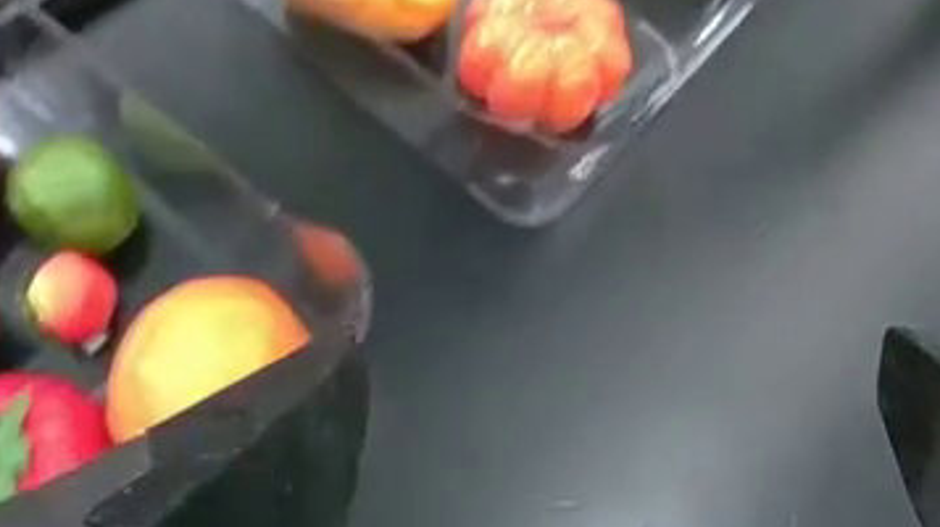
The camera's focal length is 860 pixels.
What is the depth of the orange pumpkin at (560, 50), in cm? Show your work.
Actual size ≈ 8.0 cm
Edges: (464, 26), (630, 68)
Size in the image = √((630 - 464)² + (68 - 26)²) = 171 px
Distance from the camera = focal length · actual size / size in the image = 860 · 8.0 / 171 = 40.2 cm
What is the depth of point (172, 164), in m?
0.347
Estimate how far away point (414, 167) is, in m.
0.419
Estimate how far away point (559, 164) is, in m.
0.366
